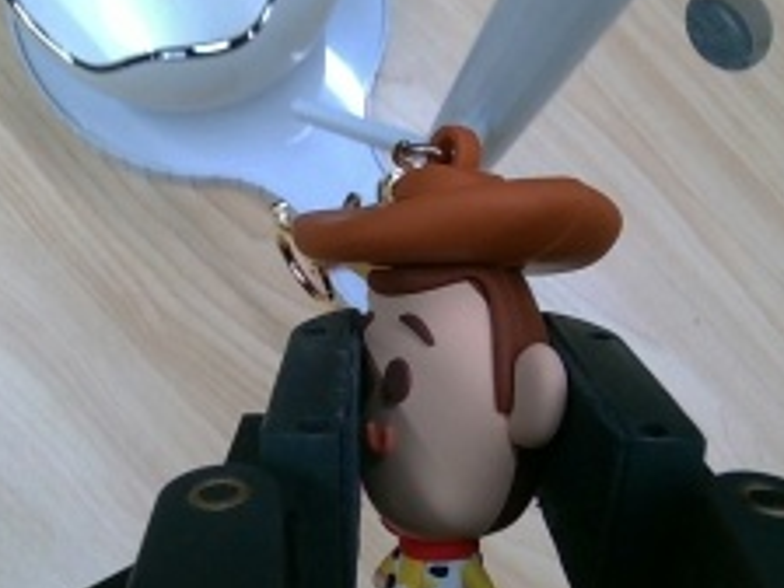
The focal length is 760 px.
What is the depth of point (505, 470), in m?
0.09
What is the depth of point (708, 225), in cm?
38.5
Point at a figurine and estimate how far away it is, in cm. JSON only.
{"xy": [467, 386], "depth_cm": 9.2}
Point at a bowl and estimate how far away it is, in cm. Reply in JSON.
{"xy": [180, 12], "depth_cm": 34.0}
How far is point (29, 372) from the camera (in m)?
0.33
